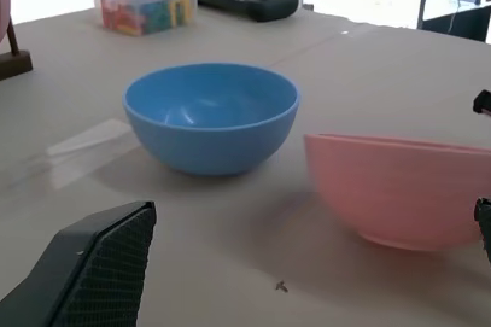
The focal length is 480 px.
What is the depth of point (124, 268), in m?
0.083
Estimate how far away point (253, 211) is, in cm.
31.5
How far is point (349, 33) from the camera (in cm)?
71.5
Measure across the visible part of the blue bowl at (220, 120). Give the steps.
Physical size ≈ 11.0 cm
Edges: (129, 120), (293, 120)
Apparent size = 293 − 129 = 164 px
